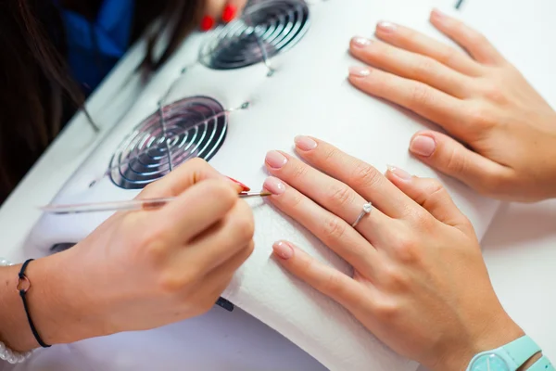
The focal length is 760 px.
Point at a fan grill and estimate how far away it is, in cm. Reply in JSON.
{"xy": [179, 140], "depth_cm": 58.8}
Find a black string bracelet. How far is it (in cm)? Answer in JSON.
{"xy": [24, 299], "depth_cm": 49.7}
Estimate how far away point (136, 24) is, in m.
0.762
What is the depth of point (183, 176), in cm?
46.2
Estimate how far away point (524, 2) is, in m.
0.685
